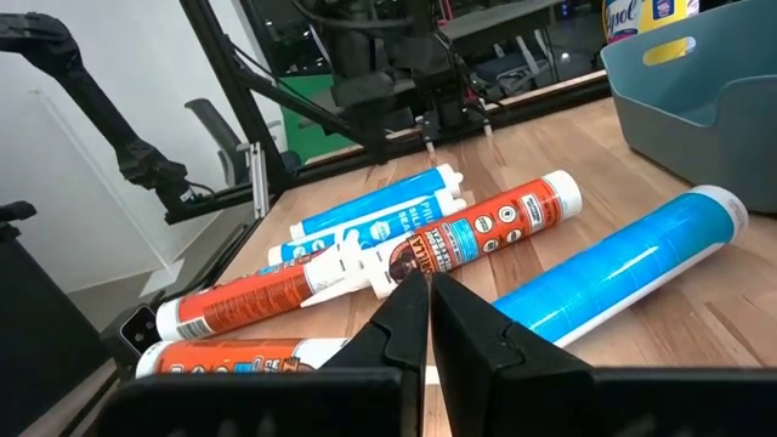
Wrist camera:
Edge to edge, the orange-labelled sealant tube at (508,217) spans 0.05 metres.
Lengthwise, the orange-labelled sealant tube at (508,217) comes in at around 0.21 metres.
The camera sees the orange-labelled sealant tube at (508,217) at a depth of 0.37 metres.
